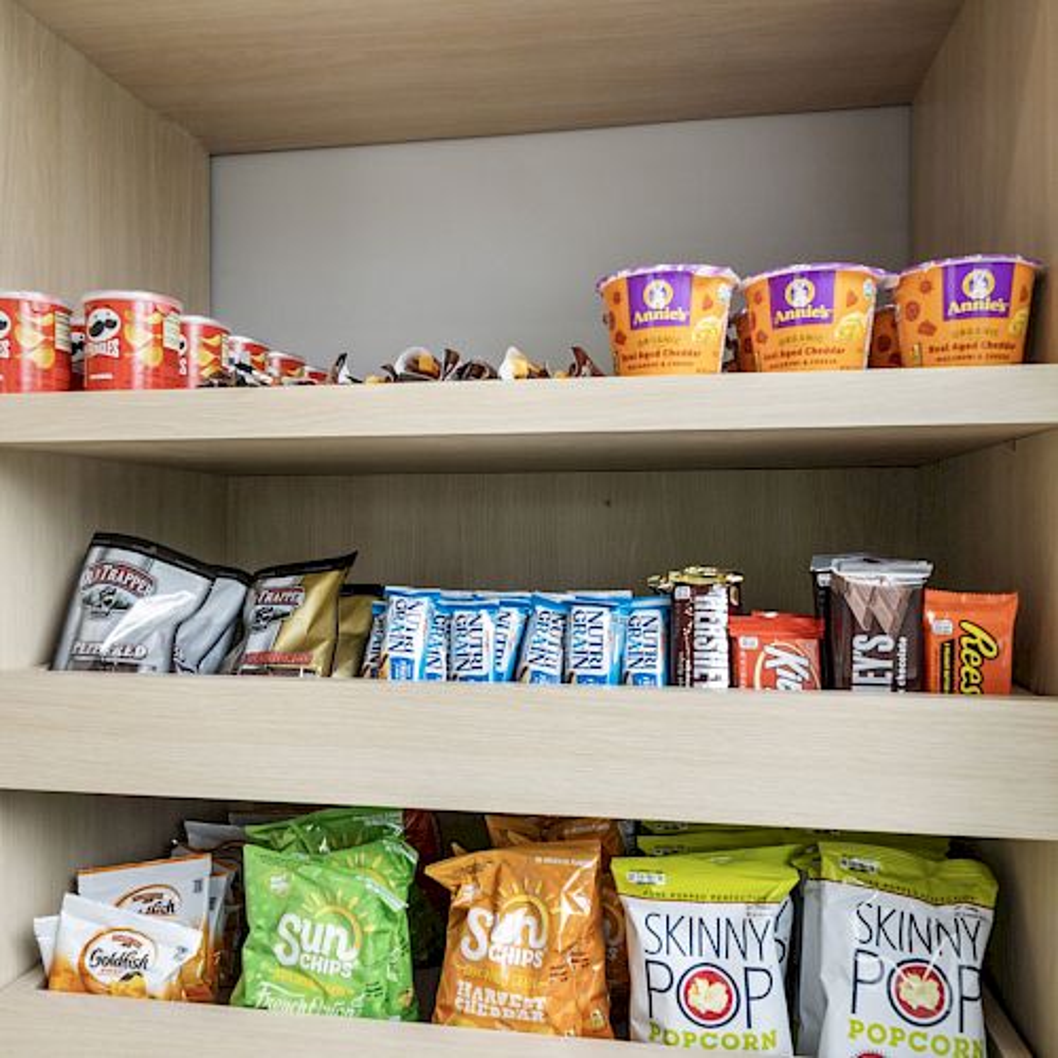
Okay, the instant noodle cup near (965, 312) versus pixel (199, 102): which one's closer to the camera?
The instant noodle cup near (965, 312)
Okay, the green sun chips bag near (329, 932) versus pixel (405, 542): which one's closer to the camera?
The green sun chips bag near (329, 932)
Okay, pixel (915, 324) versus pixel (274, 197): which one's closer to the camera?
Pixel (915, 324)
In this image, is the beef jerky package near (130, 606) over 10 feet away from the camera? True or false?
False
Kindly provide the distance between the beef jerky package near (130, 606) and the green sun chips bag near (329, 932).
About 1.0 feet
